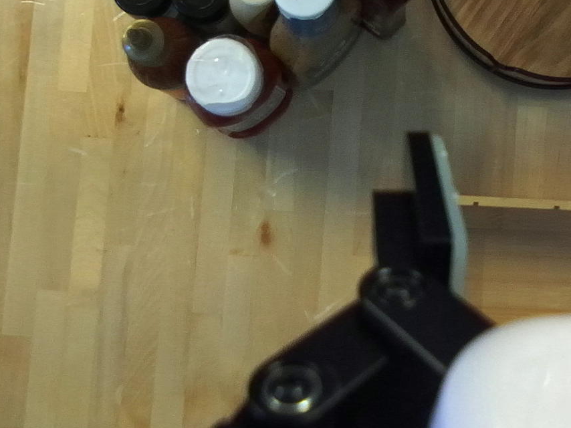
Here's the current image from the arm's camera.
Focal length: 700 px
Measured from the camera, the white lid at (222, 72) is 49.4 centimetres away.
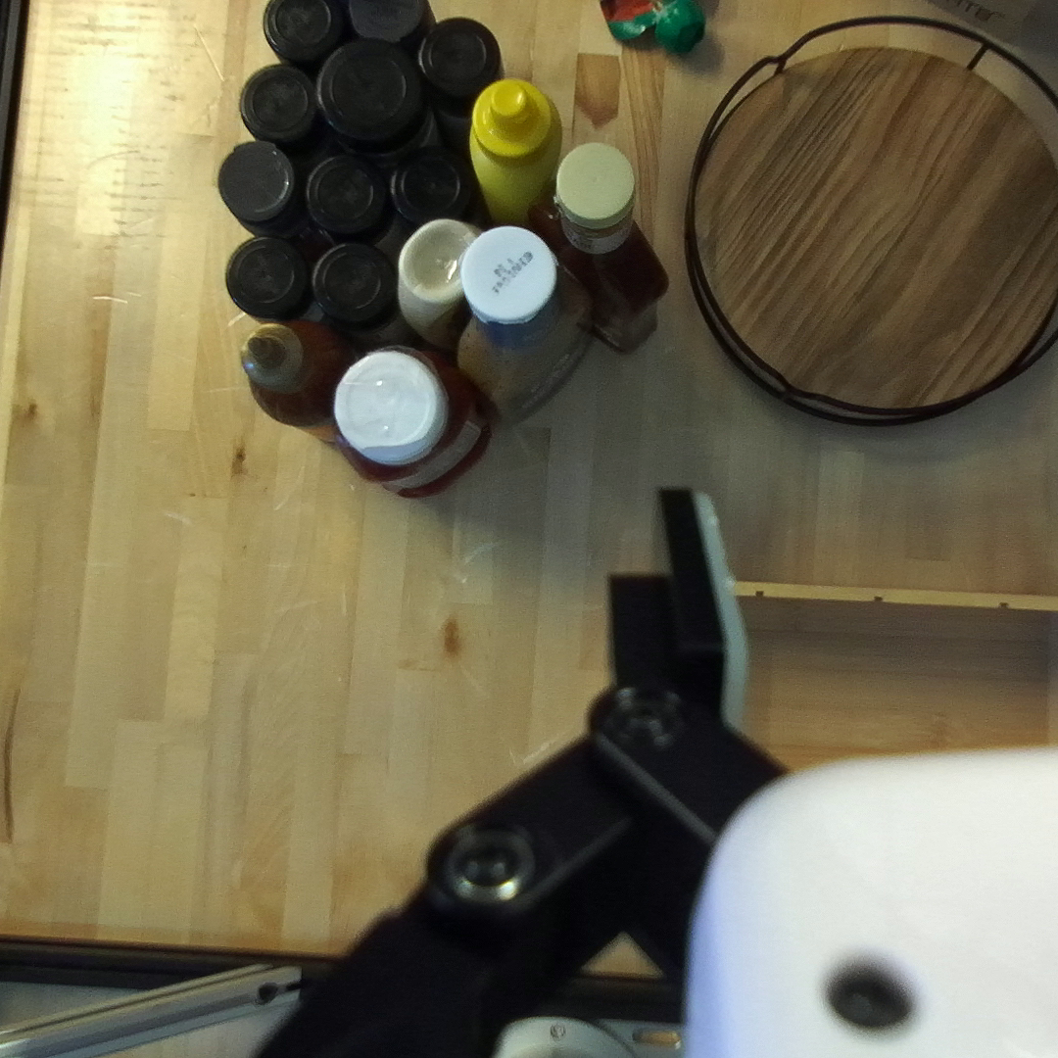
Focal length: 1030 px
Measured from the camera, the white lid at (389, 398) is 49.4 centimetres away.
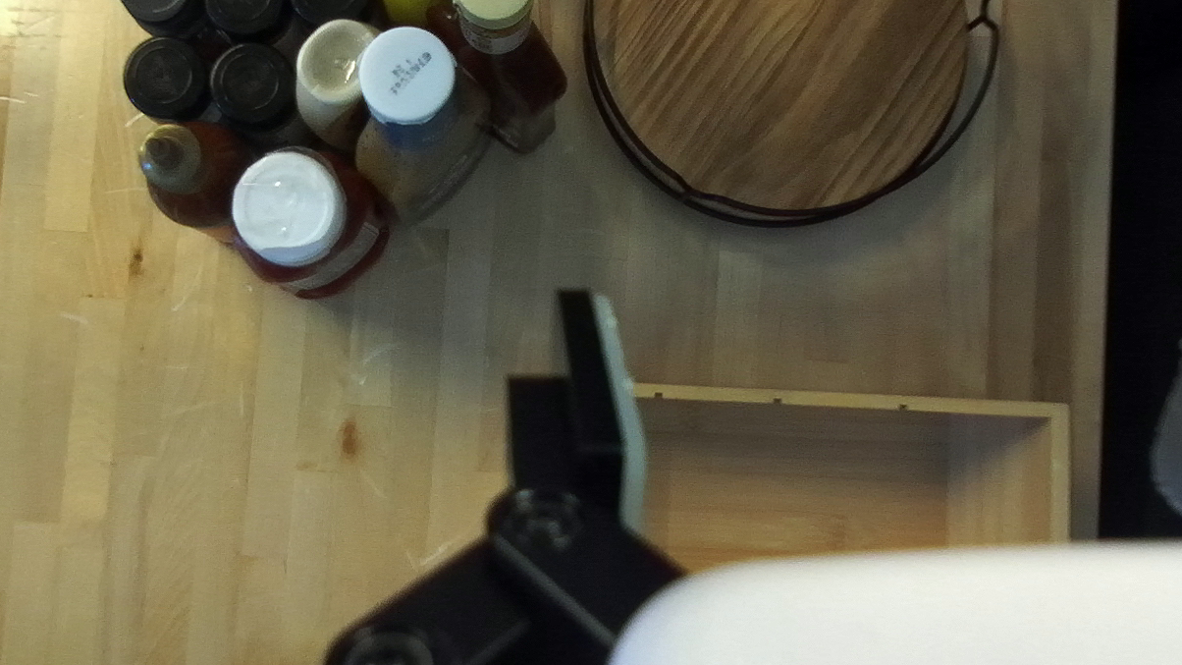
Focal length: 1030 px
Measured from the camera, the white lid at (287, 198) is 49.3 centimetres away.
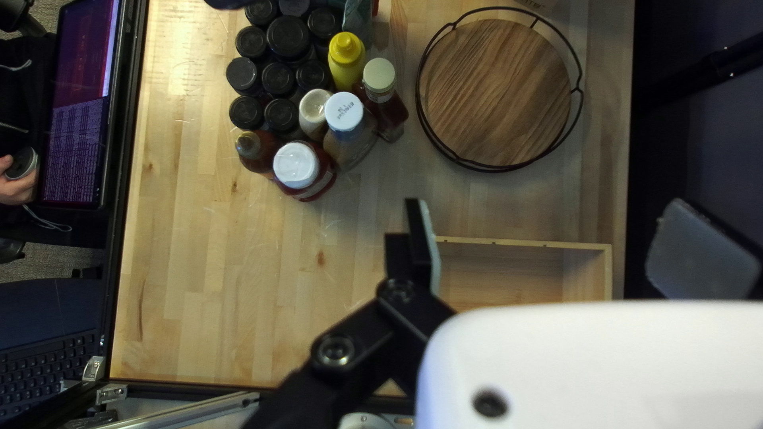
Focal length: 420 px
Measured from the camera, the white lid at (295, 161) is 49.3 centimetres away.
